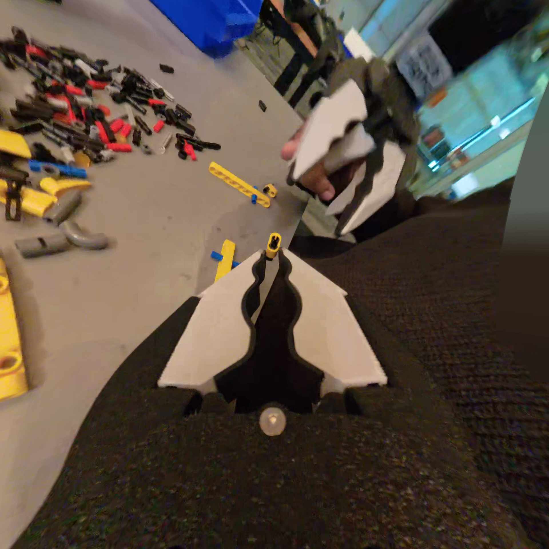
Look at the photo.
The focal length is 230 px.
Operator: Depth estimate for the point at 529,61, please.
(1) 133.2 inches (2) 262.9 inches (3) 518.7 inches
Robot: (1)
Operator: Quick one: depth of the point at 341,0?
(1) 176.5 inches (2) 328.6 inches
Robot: (1)
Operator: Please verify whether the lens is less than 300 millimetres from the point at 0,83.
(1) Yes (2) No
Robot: (1)
